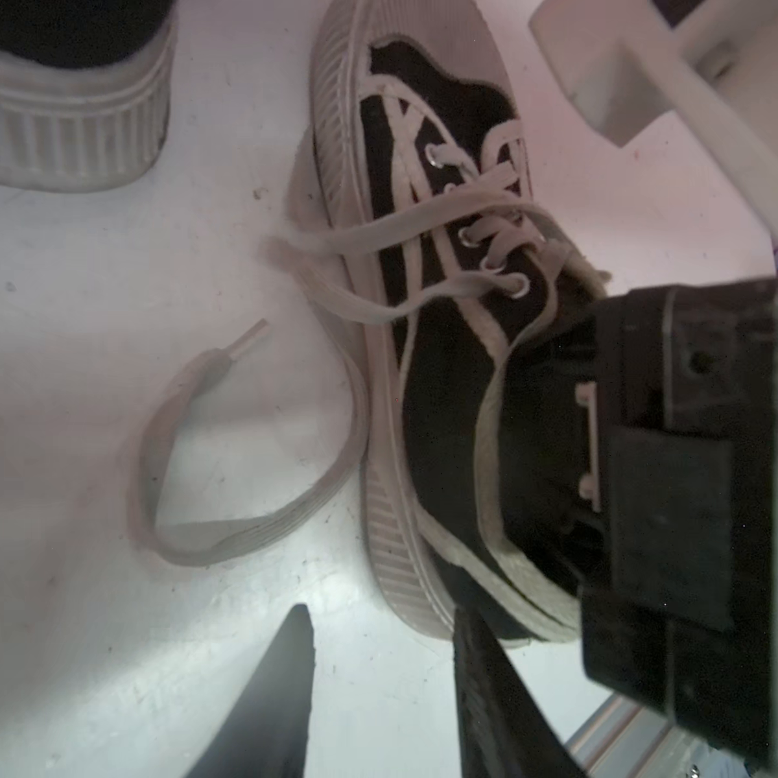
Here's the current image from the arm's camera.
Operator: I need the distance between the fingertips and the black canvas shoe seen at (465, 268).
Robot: about 10 centimetres
